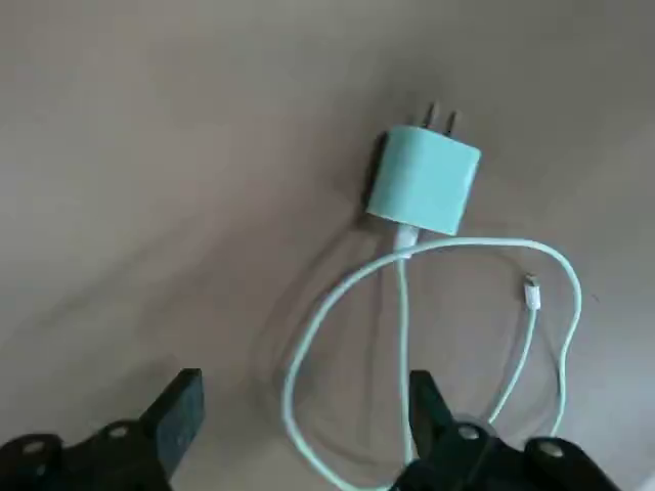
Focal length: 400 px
Q1. Given the wrist camera frame, should the end effector be moved up or down to point directly at the charger seen at (424,180)? Reply in plain English.
A1. The answer is up.

Q2. What is the remaining forward travel for the fingers to reach the charger seen at (424,180)? (Unit: centimetres) Reply in plain English.
A2. Looks like 3.1 cm.

Q3. Lateral offset, tool tip to the charger seen at (424,180)? (Unit: centimetres) Reply in plain English.
A3. Roughly 5.0 cm to the right.

